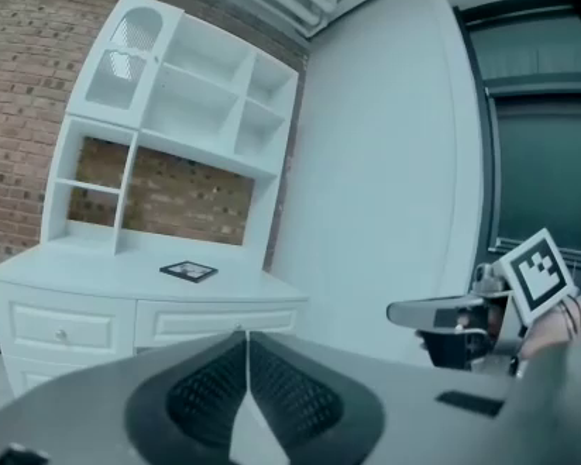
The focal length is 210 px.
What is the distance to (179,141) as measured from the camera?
2.470ft

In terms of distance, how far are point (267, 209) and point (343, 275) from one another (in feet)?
1.756

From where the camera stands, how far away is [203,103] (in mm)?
969

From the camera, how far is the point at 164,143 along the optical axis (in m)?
0.768

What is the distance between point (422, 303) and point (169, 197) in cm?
116.7

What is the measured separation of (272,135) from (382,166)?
2.025 ft

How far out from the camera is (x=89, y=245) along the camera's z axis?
2.028ft

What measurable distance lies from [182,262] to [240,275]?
251 millimetres

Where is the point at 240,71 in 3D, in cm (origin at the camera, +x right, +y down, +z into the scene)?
(-23.6, -87.5, 95.6)

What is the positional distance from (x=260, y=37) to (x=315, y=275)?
1.736 m

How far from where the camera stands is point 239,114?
90.9cm

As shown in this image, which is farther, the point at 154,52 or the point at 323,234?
the point at 323,234

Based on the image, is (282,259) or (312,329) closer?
(312,329)

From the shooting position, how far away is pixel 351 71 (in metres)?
1.219

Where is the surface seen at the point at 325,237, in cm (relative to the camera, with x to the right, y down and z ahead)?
(20.1, 2.9, 124.9)

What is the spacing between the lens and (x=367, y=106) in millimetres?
1127

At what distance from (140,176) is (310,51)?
5.725 ft

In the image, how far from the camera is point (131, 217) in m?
0.903

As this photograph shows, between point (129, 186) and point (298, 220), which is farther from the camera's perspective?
point (298, 220)

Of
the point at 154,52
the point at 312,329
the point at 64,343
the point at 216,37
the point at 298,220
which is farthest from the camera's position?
the point at 298,220

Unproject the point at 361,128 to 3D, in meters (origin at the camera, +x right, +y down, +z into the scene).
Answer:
(0.421, -0.583, 1.147)

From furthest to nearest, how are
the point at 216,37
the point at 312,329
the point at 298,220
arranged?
the point at 298,220, the point at 312,329, the point at 216,37

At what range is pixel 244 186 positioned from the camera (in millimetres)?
1321
